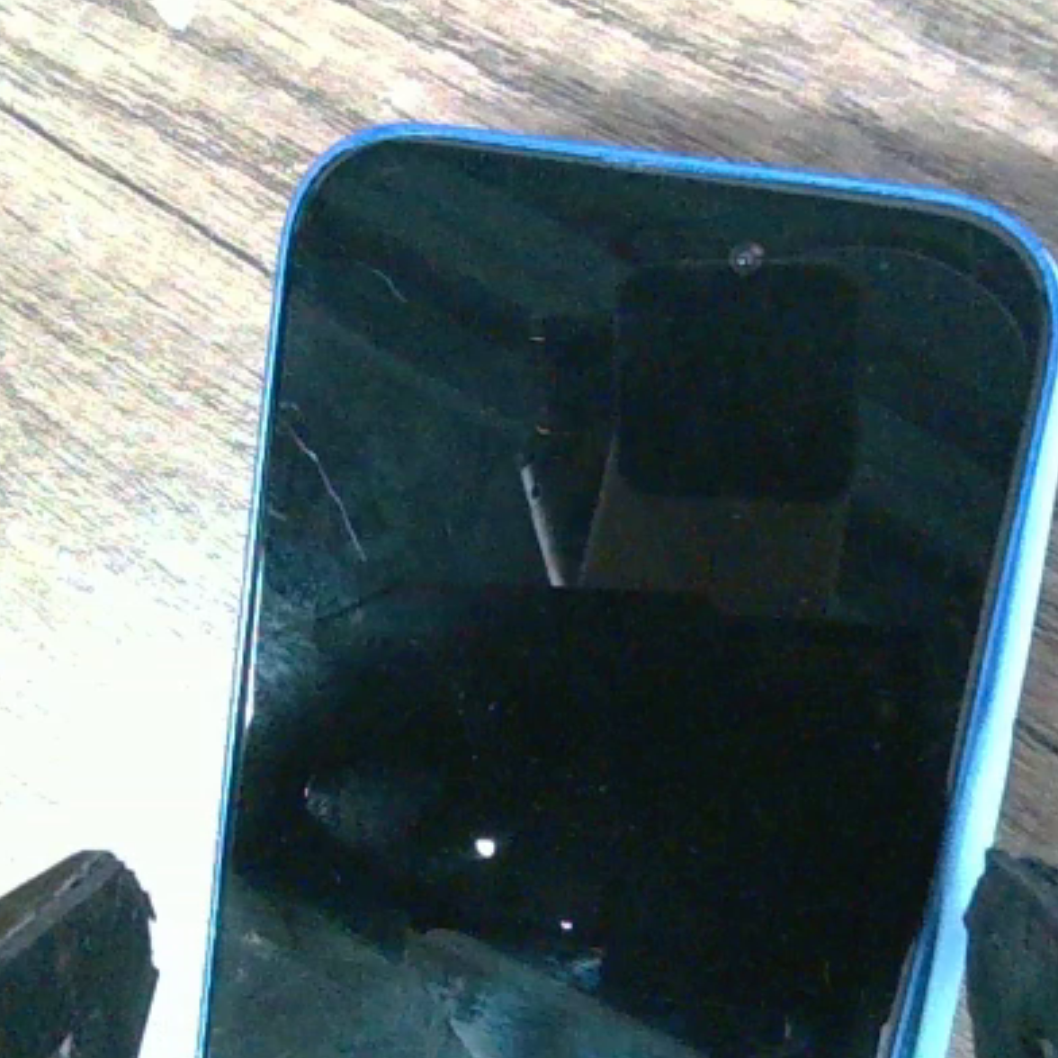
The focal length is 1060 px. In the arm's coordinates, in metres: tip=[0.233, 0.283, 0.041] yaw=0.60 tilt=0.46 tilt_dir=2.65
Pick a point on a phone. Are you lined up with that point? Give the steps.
Phone: at (662, 457)
Where the gripper would land: (571, 896)
Error right in the image ~ 0.009 m
Error up in the image ~ 0.041 m
Image right, in the arm's axes = (cos(yaw), sin(yaw)) = (cos(0.60), sin(0.60)) = (0.825, 0.565)
Image up, in the arm's axes = (-sin(yaw), cos(yaw)) = (-0.565, 0.825)
Move = error right * image right + error up * image up = 0.009 * (0.825, 0.565) + 0.041 * (-0.565, 0.825) = (-0.016, 0.039) m
New position = tip + move = (0.233, 0.283) + (-0.016, 0.039) = (0.217, 0.322) m
Distance to move = sqrt((-0.016)**2 + 0.039**2) = 0.042 m
Lined up (within 0.02 m)? 0.042 >= 0.02, so no
